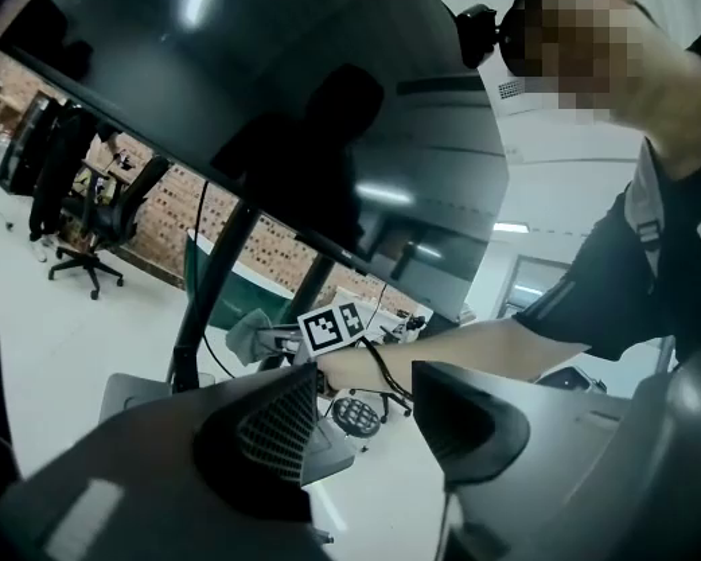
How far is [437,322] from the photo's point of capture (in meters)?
1.617

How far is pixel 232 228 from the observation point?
32.4 centimetres

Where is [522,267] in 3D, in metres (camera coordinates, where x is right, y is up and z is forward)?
(3.012, 0.198, 2.860)

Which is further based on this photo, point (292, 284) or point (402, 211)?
point (292, 284)

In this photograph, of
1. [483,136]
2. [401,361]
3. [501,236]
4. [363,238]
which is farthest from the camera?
[501,236]

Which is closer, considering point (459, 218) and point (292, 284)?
point (459, 218)

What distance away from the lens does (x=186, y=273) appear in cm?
156.5

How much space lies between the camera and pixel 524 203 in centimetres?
207.3

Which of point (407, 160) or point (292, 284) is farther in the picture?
point (292, 284)

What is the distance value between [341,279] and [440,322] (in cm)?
163.3

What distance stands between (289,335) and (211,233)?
89.71 inches

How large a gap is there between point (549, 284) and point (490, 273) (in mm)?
1038

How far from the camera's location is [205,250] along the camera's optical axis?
1.505 m

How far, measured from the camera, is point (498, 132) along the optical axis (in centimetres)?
51.9

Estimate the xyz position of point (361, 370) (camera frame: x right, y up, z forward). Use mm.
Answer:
(14, -133, 287)

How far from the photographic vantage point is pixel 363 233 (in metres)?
0.324

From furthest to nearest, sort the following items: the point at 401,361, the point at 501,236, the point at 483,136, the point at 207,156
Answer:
1. the point at 501,236
2. the point at 483,136
3. the point at 401,361
4. the point at 207,156

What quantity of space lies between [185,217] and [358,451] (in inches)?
103.52

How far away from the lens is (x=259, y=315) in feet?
1.228

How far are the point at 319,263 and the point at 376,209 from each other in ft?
0.652

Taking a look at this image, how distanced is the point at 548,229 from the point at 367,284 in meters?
3.031

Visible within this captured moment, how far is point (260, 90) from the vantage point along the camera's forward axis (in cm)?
16.7

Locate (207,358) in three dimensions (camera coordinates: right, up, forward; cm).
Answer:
(-104.5, -57.8, 130.3)
